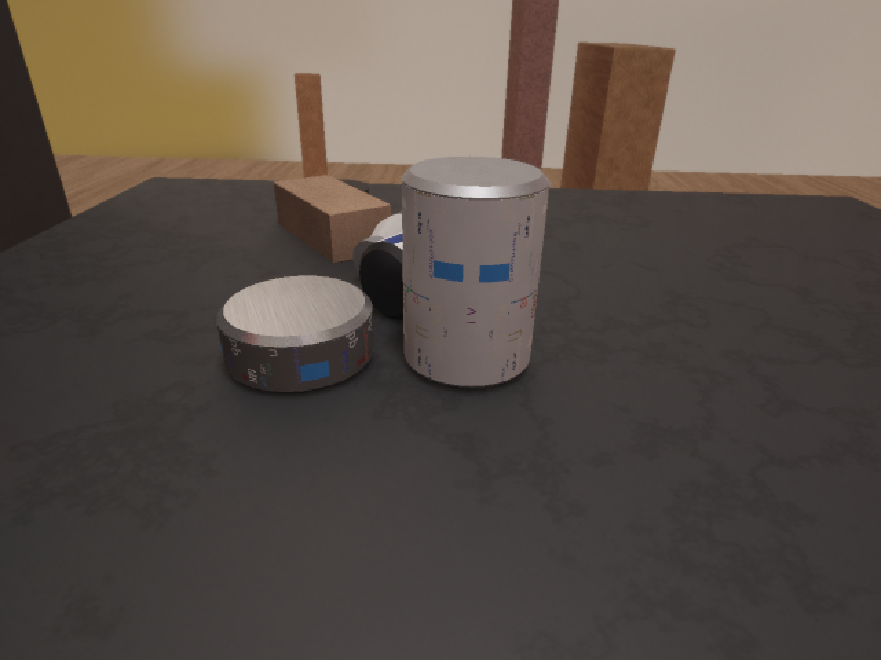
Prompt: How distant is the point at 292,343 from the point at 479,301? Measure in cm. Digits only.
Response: 9.5

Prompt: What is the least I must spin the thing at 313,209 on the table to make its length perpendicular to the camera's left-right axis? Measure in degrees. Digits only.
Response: 36

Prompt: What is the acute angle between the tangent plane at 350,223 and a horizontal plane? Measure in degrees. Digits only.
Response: 90

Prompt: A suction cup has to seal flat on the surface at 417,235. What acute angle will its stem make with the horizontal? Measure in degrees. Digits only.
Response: 0

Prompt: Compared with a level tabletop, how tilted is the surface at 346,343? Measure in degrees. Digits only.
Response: 89

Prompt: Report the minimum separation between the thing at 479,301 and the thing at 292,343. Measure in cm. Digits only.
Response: 1.8

